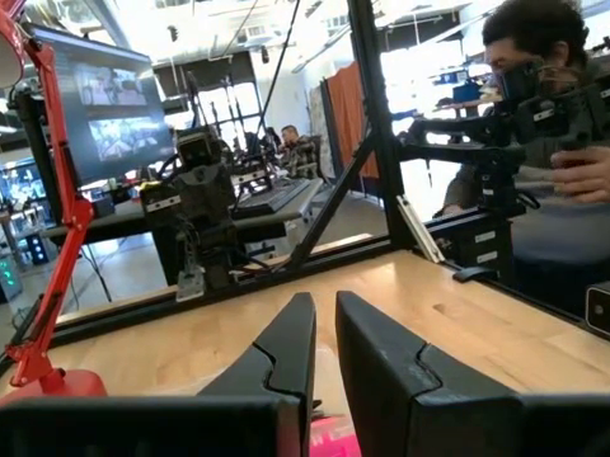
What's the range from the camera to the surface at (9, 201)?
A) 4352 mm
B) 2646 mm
A
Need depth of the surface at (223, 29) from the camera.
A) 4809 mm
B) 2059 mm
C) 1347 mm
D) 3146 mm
A
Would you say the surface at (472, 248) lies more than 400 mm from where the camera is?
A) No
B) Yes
B
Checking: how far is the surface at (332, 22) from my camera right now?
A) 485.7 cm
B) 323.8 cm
A
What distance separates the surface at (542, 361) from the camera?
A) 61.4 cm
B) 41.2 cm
B
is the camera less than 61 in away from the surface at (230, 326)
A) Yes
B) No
A
